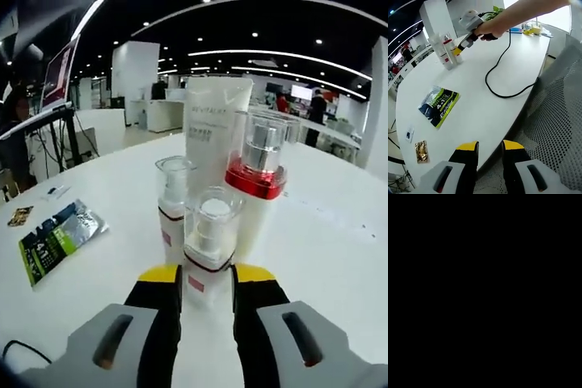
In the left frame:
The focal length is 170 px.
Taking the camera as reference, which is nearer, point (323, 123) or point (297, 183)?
point (297, 183)

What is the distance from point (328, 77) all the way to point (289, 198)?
20.834 feet

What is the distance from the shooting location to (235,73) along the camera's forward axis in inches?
176.74

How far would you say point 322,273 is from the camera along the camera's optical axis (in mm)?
157

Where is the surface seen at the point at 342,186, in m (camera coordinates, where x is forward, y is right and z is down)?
(0.350, 0.419, -0.017)

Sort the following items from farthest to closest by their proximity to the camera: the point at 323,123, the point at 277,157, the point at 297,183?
the point at 323,123 → the point at 297,183 → the point at 277,157

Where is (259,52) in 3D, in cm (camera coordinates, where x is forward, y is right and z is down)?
(337.8, 181.0, -410.5)

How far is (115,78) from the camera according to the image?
364.8 centimetres

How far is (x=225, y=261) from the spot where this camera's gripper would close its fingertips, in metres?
0.035

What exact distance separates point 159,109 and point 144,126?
0.779 meters

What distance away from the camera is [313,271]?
0.535ft

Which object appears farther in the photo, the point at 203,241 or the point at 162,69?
the point at 162,69

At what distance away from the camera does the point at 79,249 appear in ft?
0.609

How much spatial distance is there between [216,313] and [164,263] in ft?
0.266

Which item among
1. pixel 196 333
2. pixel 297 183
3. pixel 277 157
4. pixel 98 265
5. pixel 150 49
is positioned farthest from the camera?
pixel 150 49

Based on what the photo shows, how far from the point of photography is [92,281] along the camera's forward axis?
0.499 feet

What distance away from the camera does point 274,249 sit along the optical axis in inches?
7.84

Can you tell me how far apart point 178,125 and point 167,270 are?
159.62 inches

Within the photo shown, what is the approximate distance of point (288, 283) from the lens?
0.155 meters

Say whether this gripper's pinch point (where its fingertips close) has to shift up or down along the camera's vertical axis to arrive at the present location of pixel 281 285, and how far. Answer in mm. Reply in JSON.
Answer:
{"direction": "down", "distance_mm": 52}

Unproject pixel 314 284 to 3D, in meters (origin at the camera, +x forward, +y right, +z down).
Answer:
(0.146, 0.143, 0.112)

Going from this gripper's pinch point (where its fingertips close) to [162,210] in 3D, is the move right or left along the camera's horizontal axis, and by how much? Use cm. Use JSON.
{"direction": "left", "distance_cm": 4.6}

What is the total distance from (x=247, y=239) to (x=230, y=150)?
63 mm

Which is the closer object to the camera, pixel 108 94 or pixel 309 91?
pixel 309 91

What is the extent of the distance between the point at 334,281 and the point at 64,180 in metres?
0.560

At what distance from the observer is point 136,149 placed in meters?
0.512

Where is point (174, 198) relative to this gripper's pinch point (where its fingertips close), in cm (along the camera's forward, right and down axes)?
(0.3, -3.6, -5.0)
